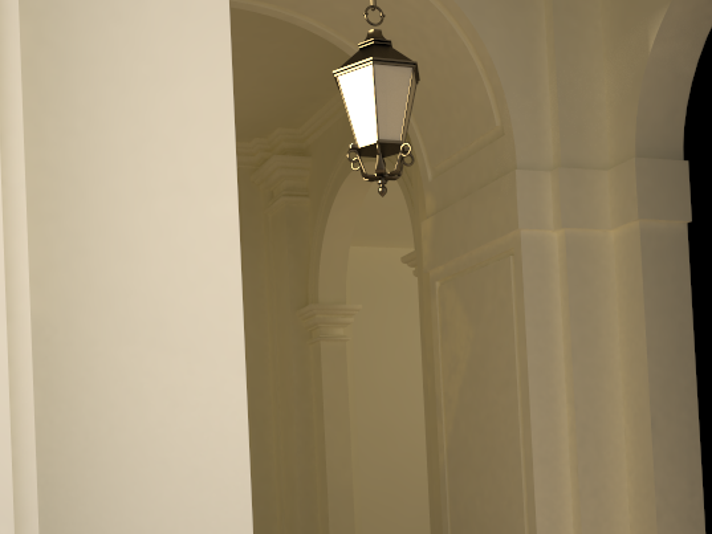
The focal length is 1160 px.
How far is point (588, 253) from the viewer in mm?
8593

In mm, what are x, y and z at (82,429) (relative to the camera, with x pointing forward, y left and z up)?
(2546, 610, -359)

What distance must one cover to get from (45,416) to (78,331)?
0.21 meters

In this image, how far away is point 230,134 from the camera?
2.84 m

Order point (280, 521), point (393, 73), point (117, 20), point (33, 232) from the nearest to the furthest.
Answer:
1. point (33, 232)
2. point (117, 20)
3. point (393, 73)
4. point (280, 521)

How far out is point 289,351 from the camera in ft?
49.1

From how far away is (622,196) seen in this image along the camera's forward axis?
8568mm

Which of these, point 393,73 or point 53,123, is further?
point 393,73

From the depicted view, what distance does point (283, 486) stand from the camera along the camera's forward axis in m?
15.0

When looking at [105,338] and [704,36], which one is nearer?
[105,338]

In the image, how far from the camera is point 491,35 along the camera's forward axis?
875 cm

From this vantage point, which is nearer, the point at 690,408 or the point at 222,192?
the point at 222,192

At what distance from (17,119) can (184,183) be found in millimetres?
561

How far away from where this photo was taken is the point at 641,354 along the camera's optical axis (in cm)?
831

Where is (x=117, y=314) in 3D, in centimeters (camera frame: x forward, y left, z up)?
(264, 54, -11)

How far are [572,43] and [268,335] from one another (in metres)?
7.65

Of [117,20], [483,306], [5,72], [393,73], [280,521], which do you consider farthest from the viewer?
[280,521]

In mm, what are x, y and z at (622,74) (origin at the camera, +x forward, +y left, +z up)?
(8754, -1867, 1316)

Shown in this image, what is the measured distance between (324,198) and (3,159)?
12.4m

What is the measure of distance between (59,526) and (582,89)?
701 centimetres

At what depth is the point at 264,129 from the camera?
606 inches

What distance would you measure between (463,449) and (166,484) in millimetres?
6687

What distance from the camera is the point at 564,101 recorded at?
8.77 meters
